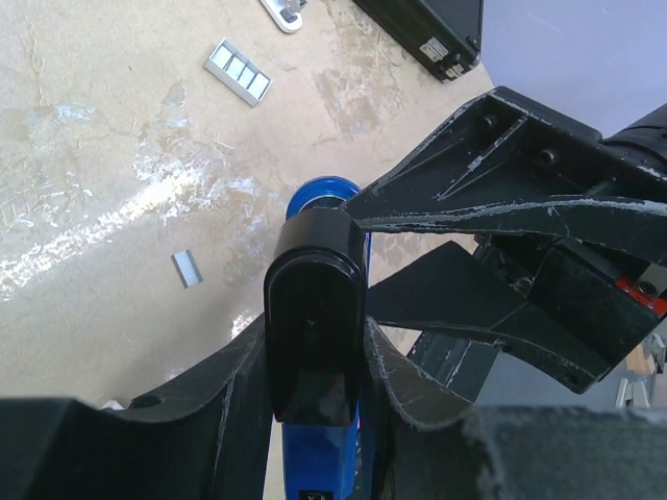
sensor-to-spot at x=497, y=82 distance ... 0.73 meters.
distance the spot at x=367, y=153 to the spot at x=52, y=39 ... 0.29 meters.
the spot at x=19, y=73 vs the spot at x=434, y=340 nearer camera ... The spot at x=19, y=73.
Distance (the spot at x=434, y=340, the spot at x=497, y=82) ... 0.52 meters.
